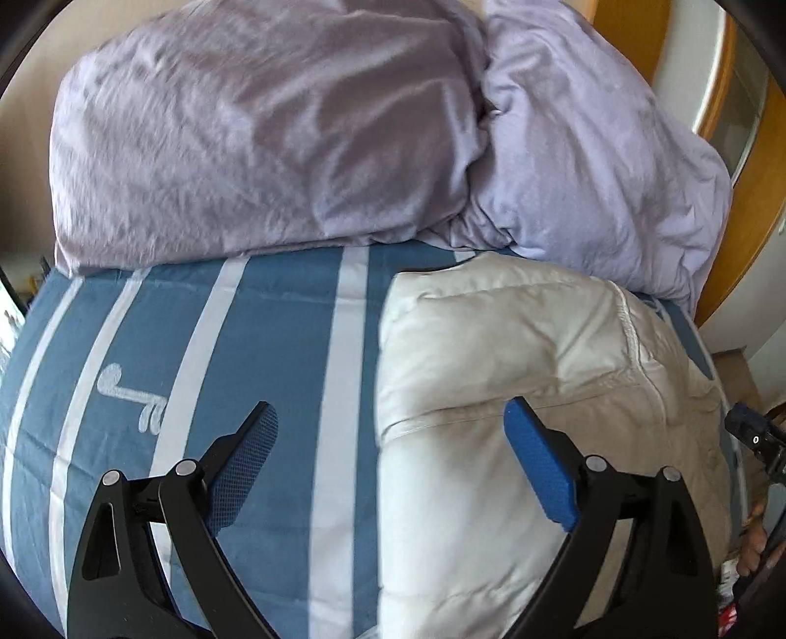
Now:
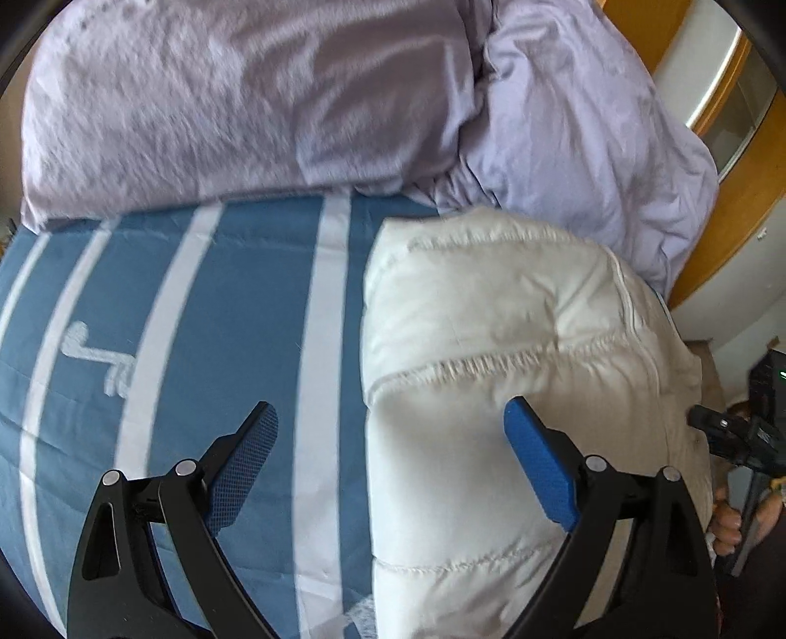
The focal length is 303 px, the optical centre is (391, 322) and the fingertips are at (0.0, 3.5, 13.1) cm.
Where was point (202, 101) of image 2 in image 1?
[218, 161]
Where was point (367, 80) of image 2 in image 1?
[371, 132]
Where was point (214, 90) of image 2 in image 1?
[229, 150]
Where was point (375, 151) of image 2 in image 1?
[387, 200]
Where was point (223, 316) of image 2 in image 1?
[249, 364]
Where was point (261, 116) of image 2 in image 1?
[274, 174]
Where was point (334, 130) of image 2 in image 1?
[345, 183]
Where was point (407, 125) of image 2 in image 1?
[415, 172]
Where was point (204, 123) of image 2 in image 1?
[222, 181]
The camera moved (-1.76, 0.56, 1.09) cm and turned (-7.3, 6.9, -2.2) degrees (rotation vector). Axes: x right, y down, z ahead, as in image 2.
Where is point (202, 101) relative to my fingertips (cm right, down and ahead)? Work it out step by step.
Match in image 1: (218, 161)
Lens distortion: too large to triangulate
Estimated depth ~ 16.1 cm
Right of the camera ~ -15.5 cm
Down from the camera ~ -18.0 cm
Offset = (right, down, depth) - fingertips = (-15.5, -18.0, 16.1) - (0.0, 3.5, 13.1) = (-15.5, -21.5, 3.0) cm
Between the fingers? no
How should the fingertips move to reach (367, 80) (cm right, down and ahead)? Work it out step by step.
Match in image 1: (371, 132)
Lens distortion: too large to triangulate
Estimated depth ~ 20.1 cm
Right of the camera ~ -2.1 cm
Down from the camera ~ -21.0 cm
Offset = (right, down, depth) - fingertips = (-2.1, -21.0, 20.1) - (0.0, 3.5, 13.1) = (-2.1, -24.5, 7.0) cm
Between the fingers? no
